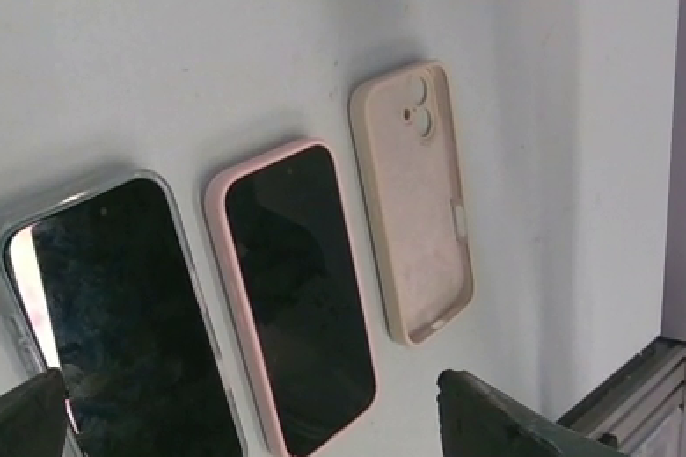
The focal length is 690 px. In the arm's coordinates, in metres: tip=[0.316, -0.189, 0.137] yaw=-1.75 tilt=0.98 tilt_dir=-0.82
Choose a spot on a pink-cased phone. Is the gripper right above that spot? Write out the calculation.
Pink-cased phone: pixel (222, 185)
Going straight down, the gripper lands at: (24, 318)
Offset right in the picture ≈ 0.087 m
Offset up in the picture ≈ 0.045 m
Picture right, in the arm's axes = (cos(yaw), sin(yaw)) = (cos(-1.75), sin(-1.75)) = (-0.178, -0.984)
Picture up, in the arm's axes = (-sin(yaw), cos(yaw)) = (0.984, -0.178)
Move = offset right · picture right + offset up · picture up = 0.087 · (-0.178, -0.984) + 0.045 · (0.984, -0.178) = (0.029, -0.094) m
Goal = tip + move = (0.316, -0.189) + (0.029, -0.094) = (0.345, -0.283) m
Length of the move = √(0.029² + (-0.094)²) = 0.098 m
Lined up (within 0.02 m)? 0.098 ≥ 0.02, so no
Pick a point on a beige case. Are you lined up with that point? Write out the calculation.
Beige case: pixel (401, 116)
Going straight down, the gripper lands at: (24, 318)
Offset right in the picture ≈ 0.219 m
Offset up in the picture ≈ 0.082 m
Picture right, in the arm's axes = (cos(yaw), sin(yaw)) = (cos(-1.75), sin(-1.75)) = (-0.178, -0.984)
Picture up, in the arm's axes = (-sin(yaw), cos(yaw)) = (0.984, -0.178)
Move = offset right · picture right + offset up · picture up = 0.219 · (-0.178, -0.984) + 0.082 · (0.984, -0.178) = (0.042, -0.230) m
Goal = tip + move = (0.316, -0.189) + (0.042, -0.230) = (0.358, -0.419) m
Length of the move = √(0.042² + (-0.230)²) = 0.234 m
Lined up (within 0.02 m)? 0.234 ≥ 0.02, so no
